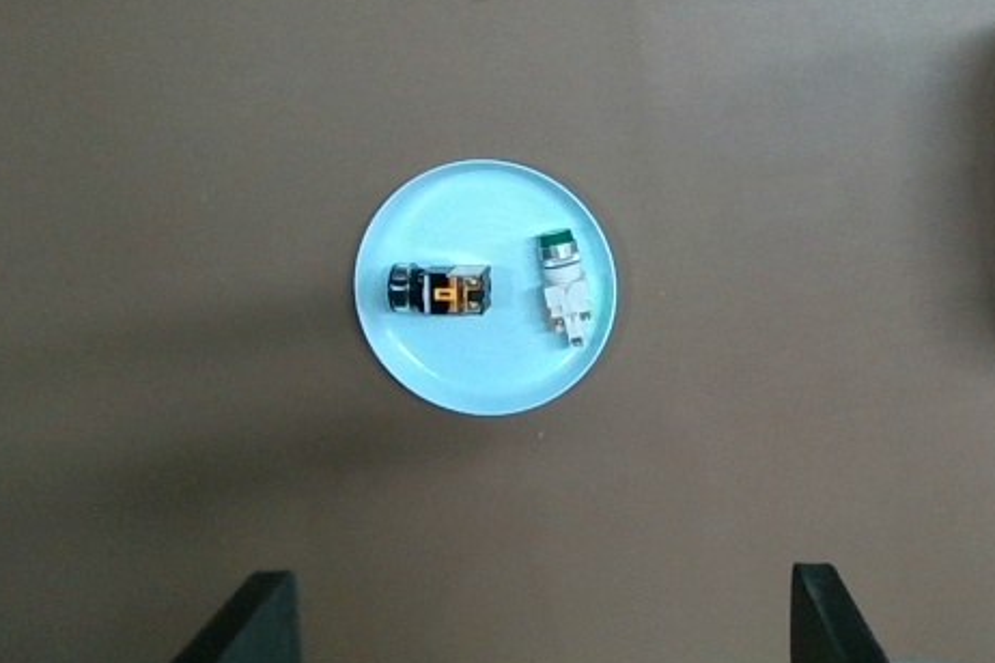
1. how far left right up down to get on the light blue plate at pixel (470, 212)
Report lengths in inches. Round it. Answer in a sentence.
Correction is 3 inches left and 3 inches up.
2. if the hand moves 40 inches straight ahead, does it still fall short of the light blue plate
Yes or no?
No.
